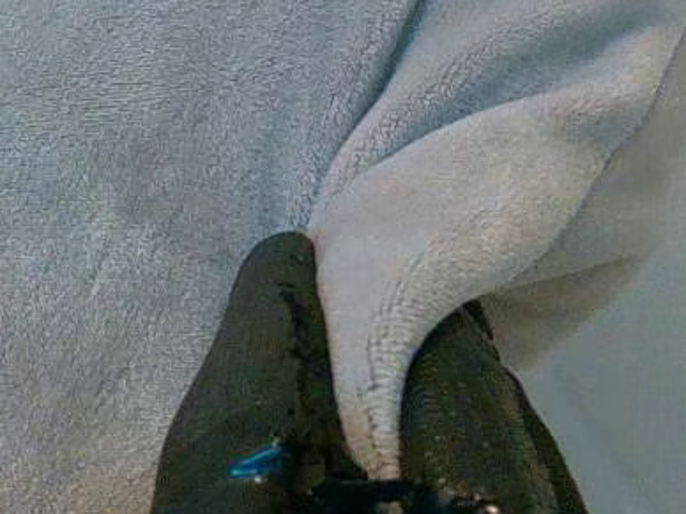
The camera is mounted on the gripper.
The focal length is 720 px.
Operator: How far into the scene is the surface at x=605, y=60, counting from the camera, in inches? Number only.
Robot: 4.5
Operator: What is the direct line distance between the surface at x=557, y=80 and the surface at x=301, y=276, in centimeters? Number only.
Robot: 5.6
